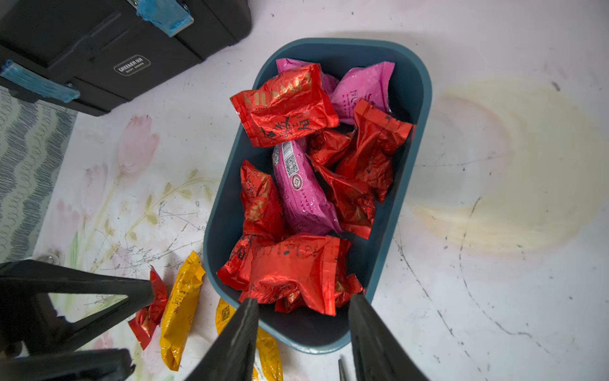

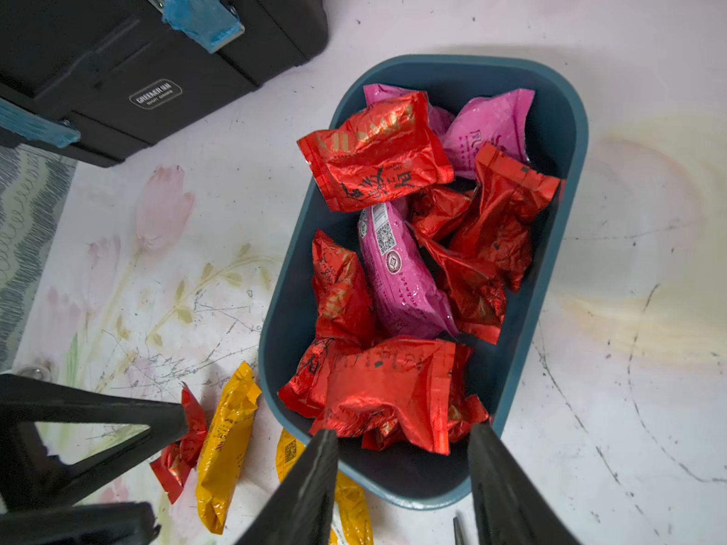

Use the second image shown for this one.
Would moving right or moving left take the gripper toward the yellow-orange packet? left
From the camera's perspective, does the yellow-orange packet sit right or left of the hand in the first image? left
